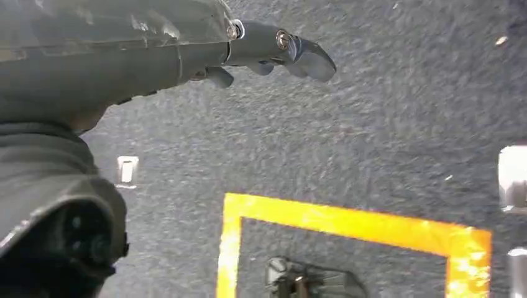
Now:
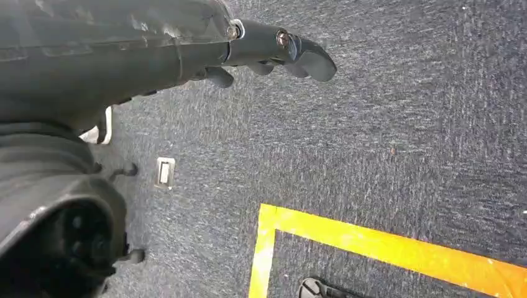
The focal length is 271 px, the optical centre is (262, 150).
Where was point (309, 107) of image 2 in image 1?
[267, 98]
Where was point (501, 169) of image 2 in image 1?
[430, 144]
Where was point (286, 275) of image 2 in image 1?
[253, 259]
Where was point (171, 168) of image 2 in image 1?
[134, 167]
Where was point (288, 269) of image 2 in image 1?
[254, 252]
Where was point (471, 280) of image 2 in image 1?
[409, 241]
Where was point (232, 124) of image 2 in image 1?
[194, 118]
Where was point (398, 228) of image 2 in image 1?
[350, 203]
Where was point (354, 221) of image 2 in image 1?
[312, 201]
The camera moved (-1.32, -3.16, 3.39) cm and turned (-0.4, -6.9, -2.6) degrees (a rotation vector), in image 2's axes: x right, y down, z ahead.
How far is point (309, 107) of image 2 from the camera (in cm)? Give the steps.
In image 1: (267, 98)
Lens distortion: small
Without the rotation = (267, 98) rotated by (0.4, 6.9, 2.6) degrees = (302, 97)
Parallax in y = 97 − 107 = -10 px
Pixels from centre = 97 − 150 = -53 px
Depth = (focal length × move down − pixels from centre × move ahead) ÷ parallax = (271 × (-3.16) − (-53) × 3.39) ÷ (-10) = (-856.36 − (-179.67)) ÷ (-10) = -676.69 ÷ (-10) = 67.7 cm
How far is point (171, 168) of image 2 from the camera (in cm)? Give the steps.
In image 1: (134, 167)
Lens distortion: small
Without the rotation = (134, 167) rotated by (0.4, 6.9, 2.6) degrees = (171, 160)
Parallax in y = 160 − 168 = -8 px, too small to triangulate
Depth by eye ≈ 99.4 cm
